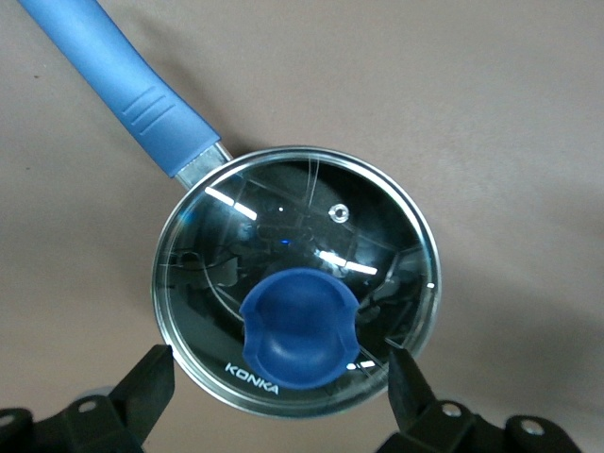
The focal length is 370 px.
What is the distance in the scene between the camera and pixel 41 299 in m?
0.298

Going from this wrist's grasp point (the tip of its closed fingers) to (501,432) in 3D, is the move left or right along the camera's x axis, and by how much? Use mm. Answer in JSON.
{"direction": "right", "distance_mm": 65}

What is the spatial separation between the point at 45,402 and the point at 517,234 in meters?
0.431

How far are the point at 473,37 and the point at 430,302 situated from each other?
0.660ft

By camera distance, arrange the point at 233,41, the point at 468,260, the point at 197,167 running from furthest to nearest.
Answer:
1. the point at 468,260
2. the point at 233,41
3. the point at 197,167

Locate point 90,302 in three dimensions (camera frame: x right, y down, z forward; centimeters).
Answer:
(-17.8, 5.9, 30.0)

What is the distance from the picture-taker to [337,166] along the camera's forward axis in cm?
21.5

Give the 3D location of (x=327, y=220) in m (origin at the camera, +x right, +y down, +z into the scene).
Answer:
(0.015, -0.007, 0.238)

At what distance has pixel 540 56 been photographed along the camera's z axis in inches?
10.91

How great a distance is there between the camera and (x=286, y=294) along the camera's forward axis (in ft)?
0.576

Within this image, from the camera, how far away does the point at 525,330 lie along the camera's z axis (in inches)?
12.74

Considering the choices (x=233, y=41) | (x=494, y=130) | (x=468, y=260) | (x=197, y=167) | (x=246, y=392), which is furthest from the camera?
(x=468, y=260)

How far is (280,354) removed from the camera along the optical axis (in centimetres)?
17.8

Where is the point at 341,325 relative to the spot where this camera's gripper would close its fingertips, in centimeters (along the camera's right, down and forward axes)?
(2.8, -1.6, 1.3)

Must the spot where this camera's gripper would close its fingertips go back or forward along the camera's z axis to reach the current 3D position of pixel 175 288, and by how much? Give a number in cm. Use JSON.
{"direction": "forward", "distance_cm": 5.4}

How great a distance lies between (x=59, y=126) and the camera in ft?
0.889

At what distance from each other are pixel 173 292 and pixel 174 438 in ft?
0.637

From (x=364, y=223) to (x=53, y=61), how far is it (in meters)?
0.251

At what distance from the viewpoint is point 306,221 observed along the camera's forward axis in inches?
9.34

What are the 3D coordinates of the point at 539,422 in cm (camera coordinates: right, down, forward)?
(6.2, 5.1, 9.6)

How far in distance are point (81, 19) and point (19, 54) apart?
0.444 ft

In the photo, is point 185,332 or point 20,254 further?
point 20,254

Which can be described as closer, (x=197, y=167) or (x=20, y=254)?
(x=197, y=167)

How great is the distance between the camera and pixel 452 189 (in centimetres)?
29.5

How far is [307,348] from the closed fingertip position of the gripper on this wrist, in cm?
2.0

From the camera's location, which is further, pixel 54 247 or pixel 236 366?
pixel 54 247

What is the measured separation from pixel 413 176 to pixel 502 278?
12.0 centimetres
